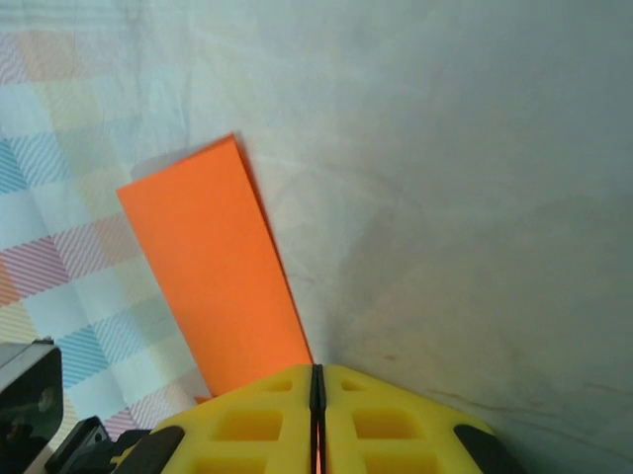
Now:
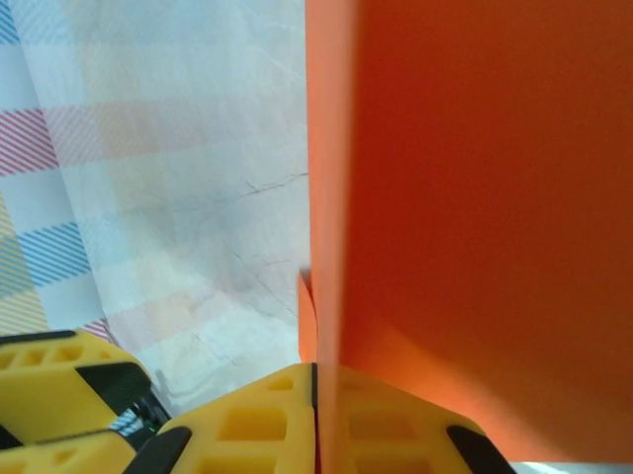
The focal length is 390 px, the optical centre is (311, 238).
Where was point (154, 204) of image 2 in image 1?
[126, 318]
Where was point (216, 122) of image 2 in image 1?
[135, 272]
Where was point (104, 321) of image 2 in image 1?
[127, 409]
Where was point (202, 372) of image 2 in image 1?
hidden
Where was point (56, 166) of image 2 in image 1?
[69, 279]
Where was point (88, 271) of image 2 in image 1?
[107, 365]
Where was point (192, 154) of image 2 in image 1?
[132, 288]
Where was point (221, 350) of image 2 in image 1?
hidden
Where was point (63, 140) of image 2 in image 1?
[69, 262]
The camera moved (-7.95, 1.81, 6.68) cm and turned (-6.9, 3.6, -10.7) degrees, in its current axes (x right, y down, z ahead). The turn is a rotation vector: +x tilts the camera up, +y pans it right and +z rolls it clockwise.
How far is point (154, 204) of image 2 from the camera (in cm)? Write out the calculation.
Same point in image 1: (126, 318)
Lens distortion: small
With the camera's turn undone = (126, 318) rotated by (6.9, -3.6, 10.7) degrees = (90, 234)
Parallax in x = 90 − 154 = -64 px
Pixels from centre = 90 − 311 = -221 px
Depth = (focal length × move right − pixels from centre × move ahead) / parallax = (390 × (-7.95) − (-221) × 6.68) / (-64) = (-3100.5 − (-1476.28)) / (-64) = -1624.22 / (-64) = 25.4 cm
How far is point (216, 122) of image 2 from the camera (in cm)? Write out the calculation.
Same point in image 1: (135, 272)
Lens distortion: small
With the camera's turn undone = (135, 272) rotated by (6.9, -3.6, 10.7) degrees = (105, 189)
Parallax in x = 105 − 216 = -111 px
Pixels from centre = 105 − 311 = -206 px
Depth = (focal length × move right − pixels from centre × move ahead) / parallax = (390 × (-7.95) − (-206) × 6.68) / (-111) = (-3100.5 − (-1376.08)) / (-111) = -1724.42 / (-111) = 15.5 cm
